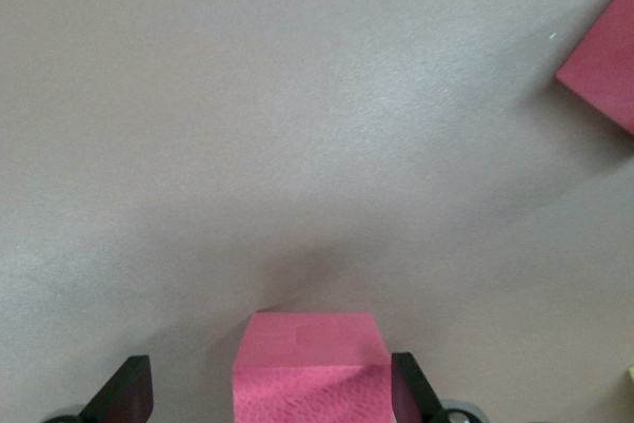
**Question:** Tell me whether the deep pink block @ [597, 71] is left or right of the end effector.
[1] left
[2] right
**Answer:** [2] right

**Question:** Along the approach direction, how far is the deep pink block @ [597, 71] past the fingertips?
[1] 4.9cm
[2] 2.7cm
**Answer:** [2] 2.7cm

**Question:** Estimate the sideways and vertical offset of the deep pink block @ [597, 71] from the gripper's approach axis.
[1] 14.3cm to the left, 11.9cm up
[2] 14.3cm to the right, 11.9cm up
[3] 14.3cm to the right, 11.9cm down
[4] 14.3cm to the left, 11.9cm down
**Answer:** [2] 14.3cm to the right, 11.9cm up

